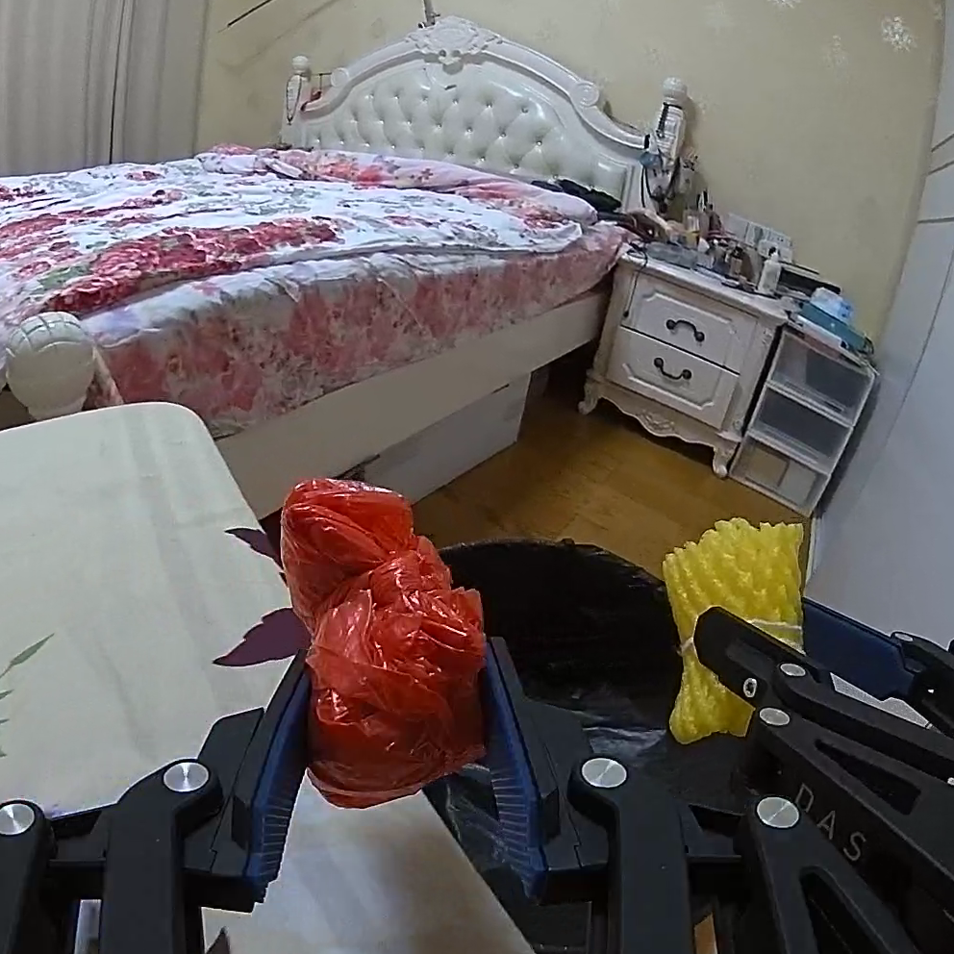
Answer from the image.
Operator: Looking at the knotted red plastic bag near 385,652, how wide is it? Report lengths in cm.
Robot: About 3.3 centimeters.
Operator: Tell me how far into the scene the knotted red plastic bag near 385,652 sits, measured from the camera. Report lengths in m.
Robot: About 0.102 meters.
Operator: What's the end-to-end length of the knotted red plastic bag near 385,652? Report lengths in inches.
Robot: About 2.5 inches.
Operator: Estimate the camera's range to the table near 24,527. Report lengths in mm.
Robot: About 253 millimeters.
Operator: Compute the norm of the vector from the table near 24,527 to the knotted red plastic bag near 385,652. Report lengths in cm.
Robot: About 23.7 centimeters.
